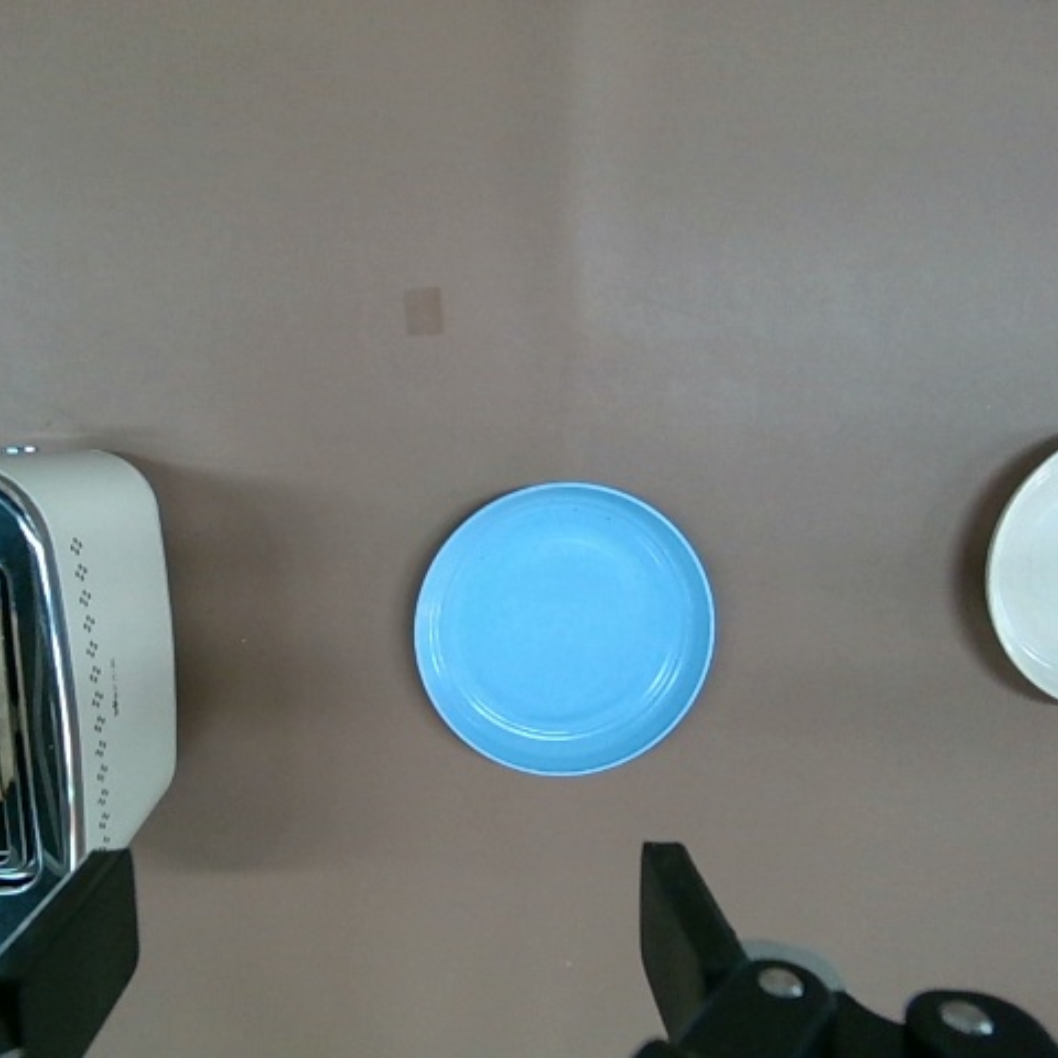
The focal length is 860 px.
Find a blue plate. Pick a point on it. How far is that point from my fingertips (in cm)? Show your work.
Where the fingertips would meet: pixel (394, 861), depth ~ 16.4 cm
Blue plate: pixel (565, 607), depth ~ 57.5 cm
Forward = object depth - fingertip depth = 57.5 - 16.4 = 41.1 cm
Right of the fingertips ~ 8.9 cm
Down from the fingertips ~ -1.6 cm
Distance = sqrt(forward**2 + right**2 + down**2) = sqrt(41.1**2 + 8.9**2 + (-1.6)**2) = 42.1 cm
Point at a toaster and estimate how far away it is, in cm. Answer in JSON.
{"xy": [40, 534], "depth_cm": 39.0}
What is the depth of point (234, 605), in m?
0.575
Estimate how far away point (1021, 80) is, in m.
0.541
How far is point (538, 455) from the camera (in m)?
0.566
